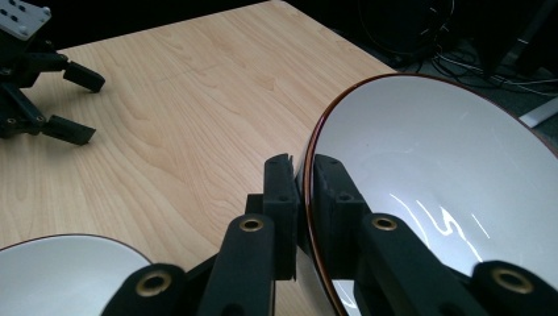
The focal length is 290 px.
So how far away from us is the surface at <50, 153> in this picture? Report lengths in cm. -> 30.0 cm, roughly.
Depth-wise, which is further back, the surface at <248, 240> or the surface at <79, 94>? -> The surface at <79, 94>, I'd say.
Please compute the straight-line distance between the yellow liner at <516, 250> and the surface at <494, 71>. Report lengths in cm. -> No yellow liner in view, so I can't say.
